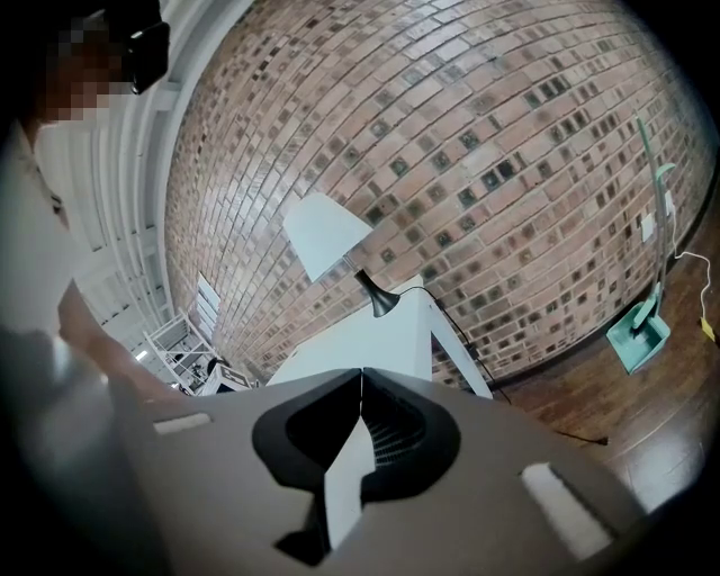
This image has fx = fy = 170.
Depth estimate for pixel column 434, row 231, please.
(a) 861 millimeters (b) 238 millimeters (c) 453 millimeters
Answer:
(c) 453 millimeters
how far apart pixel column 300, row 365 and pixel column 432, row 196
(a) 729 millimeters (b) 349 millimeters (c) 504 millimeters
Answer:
(a) 729 millimeters
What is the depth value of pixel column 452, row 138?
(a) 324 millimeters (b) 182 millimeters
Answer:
(a) 324 millimeters
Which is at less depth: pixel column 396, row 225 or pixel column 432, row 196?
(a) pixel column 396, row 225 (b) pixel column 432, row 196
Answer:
(b) pixel column 432, row 196
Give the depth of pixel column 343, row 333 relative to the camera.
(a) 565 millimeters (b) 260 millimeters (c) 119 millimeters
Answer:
(a) 565 millimeters
